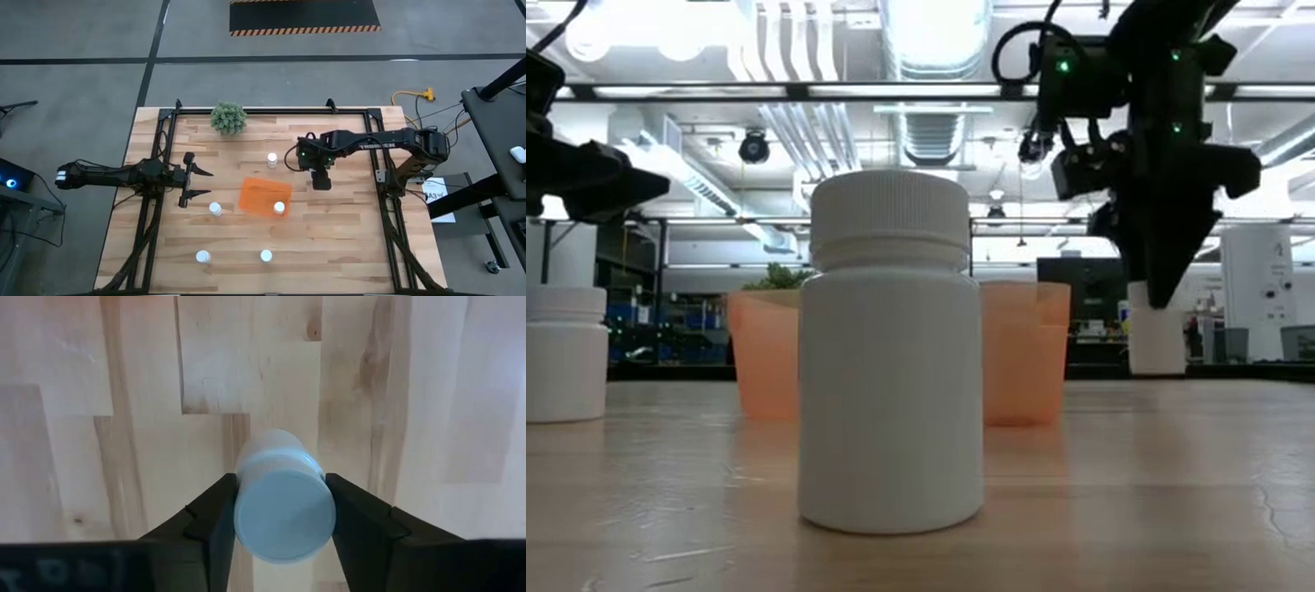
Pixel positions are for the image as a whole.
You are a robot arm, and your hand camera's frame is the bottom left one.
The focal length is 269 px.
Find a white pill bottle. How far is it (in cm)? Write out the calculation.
Pixel: (284, 505)
Edge pixels: (237, 496), (332, 496)
Span in pixels = 332 - 237 = 95 px
True span ≈ 3.3 cm
Depth = focal length * true span / span in pixels = 269 * 3.3 / 95 = 9.3 cm
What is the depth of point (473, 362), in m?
0.170
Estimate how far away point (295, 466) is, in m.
0.094
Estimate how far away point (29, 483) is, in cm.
18.1
